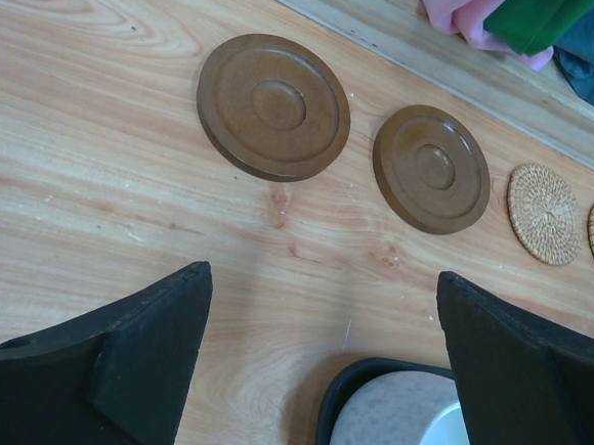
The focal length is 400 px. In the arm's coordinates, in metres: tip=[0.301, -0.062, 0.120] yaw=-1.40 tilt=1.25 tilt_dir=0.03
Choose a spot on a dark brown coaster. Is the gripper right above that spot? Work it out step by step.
Dark brown coaster: at (273, 112)
Going straight down, the gripper lands at: (251, 312)
Error right in the image ≈ 0.000 m
Error up in the image ≈ 0.137 m
Image right, in the arm's axes = (cos(yaw), sin(yaw)) = (cos(-1.40), sin(-1.40)) = (0.170, -0.985)
Image up, in the arm's axes = (-sin(yaw), cos(yaw)) = (0.985, 0.170)
Move = error right * image right + error up * image up = 0.000 * (0.170, -0.985) + 0.137 * (0.985, 0.170) = (0.135, 0.023) m
New position = tip + move = (0.301, -0.062) + (0.135, 0.023) = (0.436, -0.039) m
Distance to move = sqrt(0.135^2 + 0.023^2) = 0.137 m
Lined up (within 0.02 m)? 0.137 >= 0.02, so no
